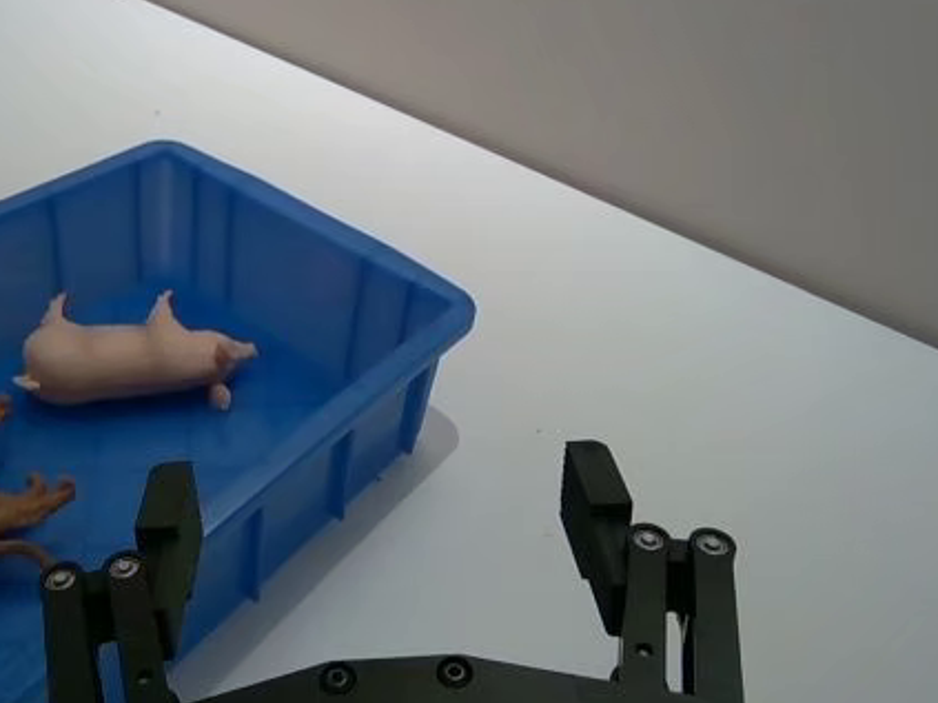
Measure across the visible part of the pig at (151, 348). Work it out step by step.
Actual size ≈ 9.5 cm
Opposite edges: (26, 345), (256, 352)
Size in the image = √((256 − 26)² + (352 − 345)²) = 230 px
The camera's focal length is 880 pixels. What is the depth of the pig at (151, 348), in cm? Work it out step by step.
Distance = focal length × actual size / size in the image = 880 × 9.5 / 230 = 36.3 cm
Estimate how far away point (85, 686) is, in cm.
12.8
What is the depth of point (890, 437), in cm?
41.7
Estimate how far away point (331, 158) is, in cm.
57.1
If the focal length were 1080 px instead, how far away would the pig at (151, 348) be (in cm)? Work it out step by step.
Distance = focal length × actual size / size in the image = 1080 × 9.5 / 230 = 44.6 cm
